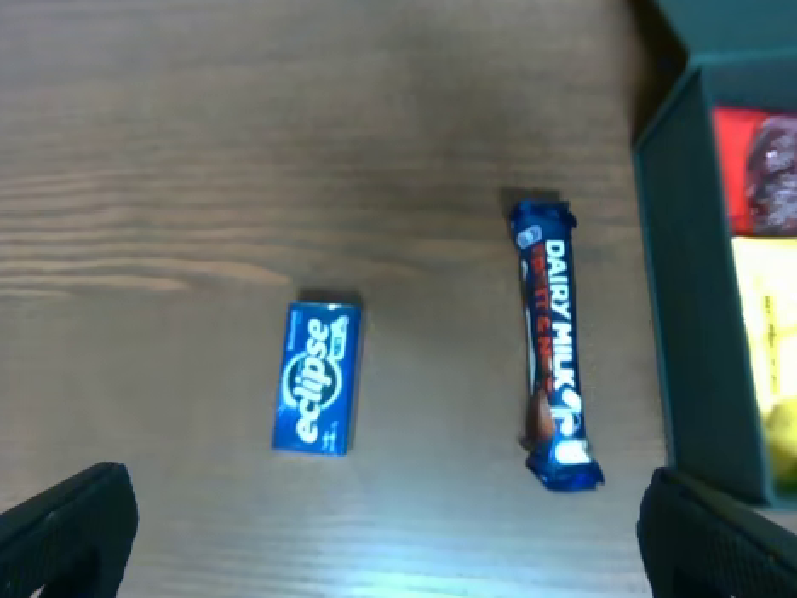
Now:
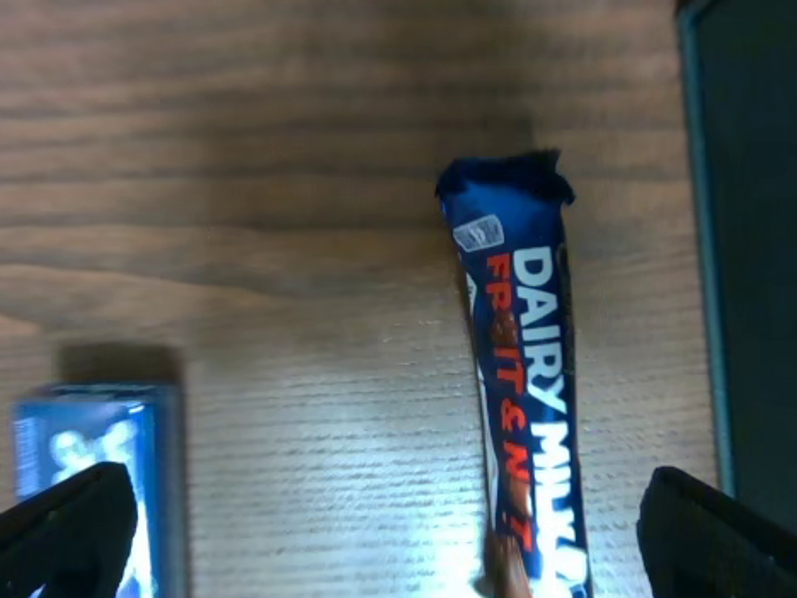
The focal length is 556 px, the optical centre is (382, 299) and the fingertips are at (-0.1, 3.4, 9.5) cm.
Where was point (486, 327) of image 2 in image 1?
[530, 281]
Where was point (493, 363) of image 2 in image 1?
[534, 298]
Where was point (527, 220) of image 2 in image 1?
[553, 229]
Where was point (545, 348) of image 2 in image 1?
[560, 286]
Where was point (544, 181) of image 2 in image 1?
[563, 215]
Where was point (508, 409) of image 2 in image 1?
[541, 320]
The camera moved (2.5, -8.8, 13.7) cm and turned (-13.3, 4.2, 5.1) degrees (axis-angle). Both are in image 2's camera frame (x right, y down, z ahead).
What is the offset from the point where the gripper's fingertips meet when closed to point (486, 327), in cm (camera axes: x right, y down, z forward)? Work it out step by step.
Same point in image 1: (530, 281)
Lens distortion: small
Without the rotation = (530, 281) rotated by (13.3, -4.2, -5.1) degrees = (484, 138)
Shift in y = 138 - 327 = -189 px
Pixels from centre = 138 - 299 = -161 px
Depth = (focal length × move down - pixels from centre × move ahead) / shift = (556 × (-8.8) - (-161) × 13.7) / (-189) = (-4892.8 - (-2205.7)) / (-189) = -2687.1 / (-189) = 14.2 cm
Right of the camera = (x - centre x) × depth / focal length = (486 - 382) × 14.2 / 556 = 2.7 cm
Down from the camera = (y - centre y) × depth / focal length = (327 - 299) × 14.2 / 556 = 0.7 cm
From the fingertips = (right, down, depth) - fingertips = (2.7, 0.7, 14.2) - (-0.1, 3.4, 9.5) = (2.8, -2.7, 4.7) cm
Between the fingers? no
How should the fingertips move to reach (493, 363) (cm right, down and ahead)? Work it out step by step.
Same point in image 1: (534, 298)
Lens distortion: small
Without the rotation = (534, 298) rotated by (13.3, -4.2, -5.1) degrees = (488, 156)
Shift in y = 156 - 363 = -207 px
Pixels from centre = 156 - 299 = -143 px
Depth = (focal length × move down - pixels from centre × move ahead) / shift = (556 × (-8.8) - (-143) × 13.7) / (-207) = (-4892.8 - (-1959.1)) / (-207) = -2933.7 / (-207) = 14.2 cm
Right of the camera = (x - centre x) × depth / focal length = (493 - 382) × 14.2 / 556 = 2.8 cm
Down from the camera = (y - centre y) × depth / focal length = (363 - 299) × 14.2 / 556 = 1.6 cm
From the fingertips = (right, down, depth) - fingertips = (2.8, 1.6, 14.2) - (-0.1, 3.4, 9.5) = (2.9, -1.8, 4.7) cm
Between the fingers? no
